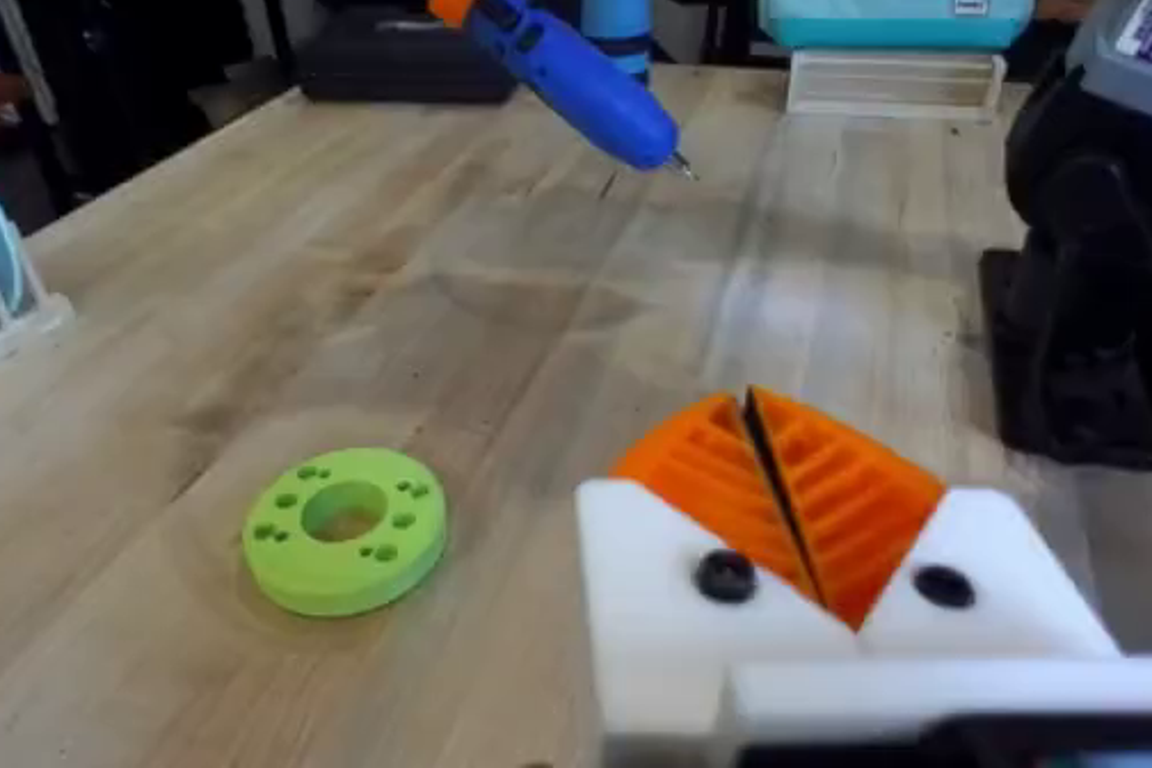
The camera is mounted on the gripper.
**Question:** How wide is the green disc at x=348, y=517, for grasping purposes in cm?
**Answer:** 8.5 centimetres

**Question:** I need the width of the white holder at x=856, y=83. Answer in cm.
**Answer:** 5.7 centimetres

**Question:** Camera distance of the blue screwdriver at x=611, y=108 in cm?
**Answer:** 47.5 centimetres

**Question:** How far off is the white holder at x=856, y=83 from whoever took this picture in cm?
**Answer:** 77.8 centimetres

